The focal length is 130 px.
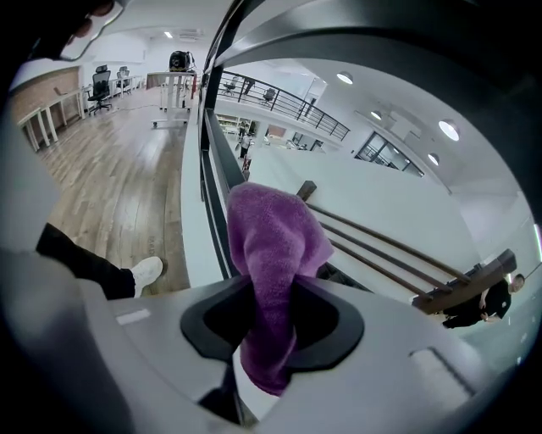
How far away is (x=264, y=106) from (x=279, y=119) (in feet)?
2.522

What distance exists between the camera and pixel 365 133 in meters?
5.410

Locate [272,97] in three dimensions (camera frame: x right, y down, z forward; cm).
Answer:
(-4.5, -483.7, 421.9)

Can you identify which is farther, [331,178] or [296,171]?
[296,171]

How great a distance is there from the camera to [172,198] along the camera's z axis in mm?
745

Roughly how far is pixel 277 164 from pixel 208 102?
2272 mm

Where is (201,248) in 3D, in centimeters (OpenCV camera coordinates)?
(-34.6, 16.9, 55.3)

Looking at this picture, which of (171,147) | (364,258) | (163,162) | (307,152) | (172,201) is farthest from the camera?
(307,152)

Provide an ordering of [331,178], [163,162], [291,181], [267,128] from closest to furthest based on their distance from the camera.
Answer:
[163,162], [331,178], [291,181], [267,128]

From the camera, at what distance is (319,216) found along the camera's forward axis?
176.7 cm

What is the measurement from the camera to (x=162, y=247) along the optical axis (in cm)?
54.8

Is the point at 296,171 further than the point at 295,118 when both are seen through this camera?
No

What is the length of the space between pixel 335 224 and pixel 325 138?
239.32 inches

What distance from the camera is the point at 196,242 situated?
1.848ft

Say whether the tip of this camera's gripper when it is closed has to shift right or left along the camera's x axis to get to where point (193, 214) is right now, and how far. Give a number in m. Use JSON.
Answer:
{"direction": "left", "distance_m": 0.439}

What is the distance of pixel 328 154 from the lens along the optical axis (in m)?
1.571

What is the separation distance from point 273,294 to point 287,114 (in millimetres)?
6081

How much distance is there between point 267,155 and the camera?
109.45 inches

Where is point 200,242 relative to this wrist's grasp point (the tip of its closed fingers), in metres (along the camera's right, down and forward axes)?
(-0.351, 0.091, 0.462)

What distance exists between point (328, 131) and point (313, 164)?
232.58 inches

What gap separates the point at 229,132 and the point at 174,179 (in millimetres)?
8503

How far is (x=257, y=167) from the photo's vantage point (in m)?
3.230

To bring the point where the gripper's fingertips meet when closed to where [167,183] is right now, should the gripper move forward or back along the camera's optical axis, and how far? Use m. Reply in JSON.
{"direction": "forward", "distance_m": 0.691}

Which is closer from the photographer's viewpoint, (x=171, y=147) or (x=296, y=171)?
(x=171, y=147)

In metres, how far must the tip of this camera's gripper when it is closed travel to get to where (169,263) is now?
0.697

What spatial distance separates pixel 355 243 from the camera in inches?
53.07

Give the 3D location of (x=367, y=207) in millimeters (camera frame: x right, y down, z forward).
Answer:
(1040, -69, 1232)
